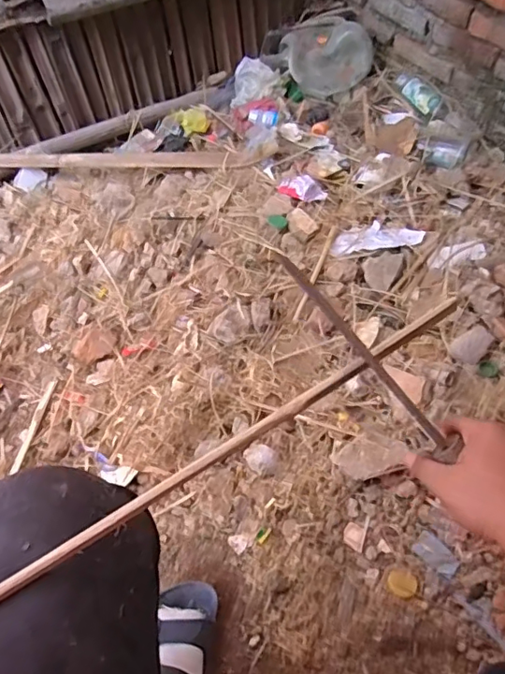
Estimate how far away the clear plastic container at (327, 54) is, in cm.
141.4
